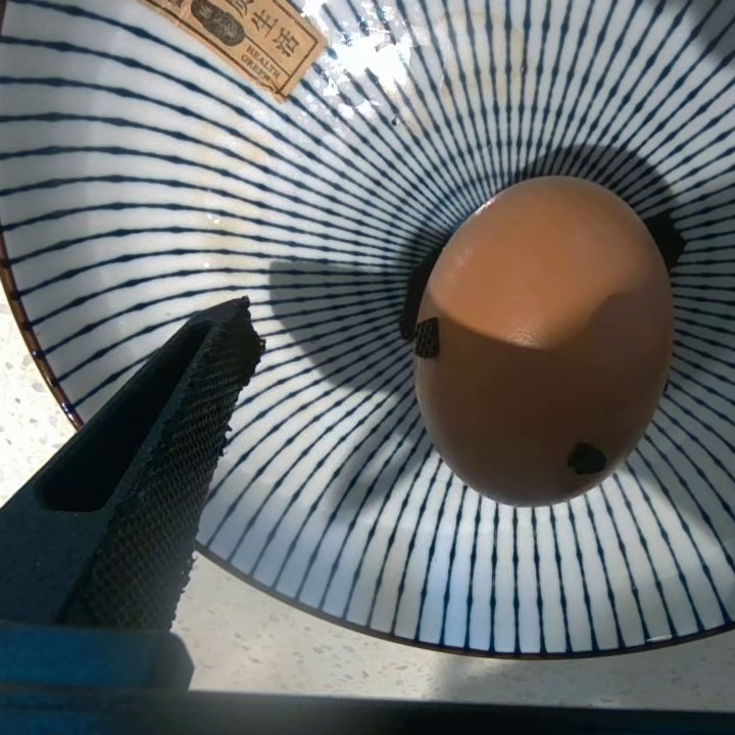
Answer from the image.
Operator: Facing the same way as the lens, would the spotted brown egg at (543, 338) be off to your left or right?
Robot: right
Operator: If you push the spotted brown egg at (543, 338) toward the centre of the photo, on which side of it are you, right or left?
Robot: right
